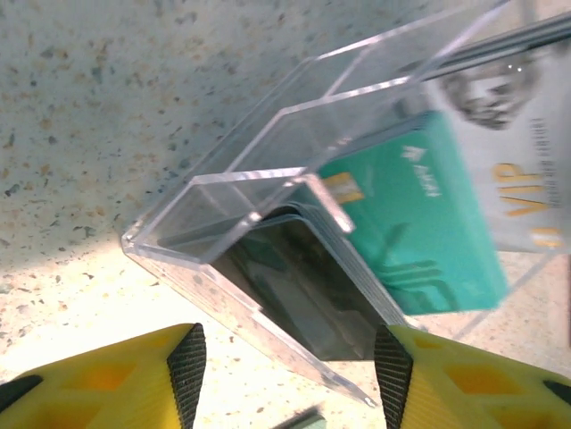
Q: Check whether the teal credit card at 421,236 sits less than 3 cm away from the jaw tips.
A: no
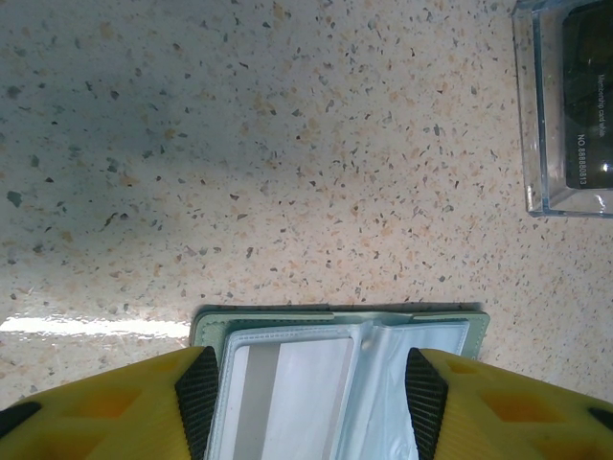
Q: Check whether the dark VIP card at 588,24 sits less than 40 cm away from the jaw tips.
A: yes
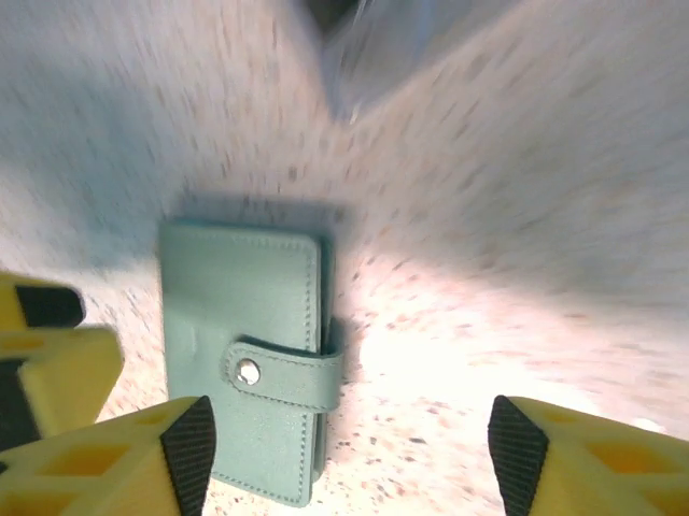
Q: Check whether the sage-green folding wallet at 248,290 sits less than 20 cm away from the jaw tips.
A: yes
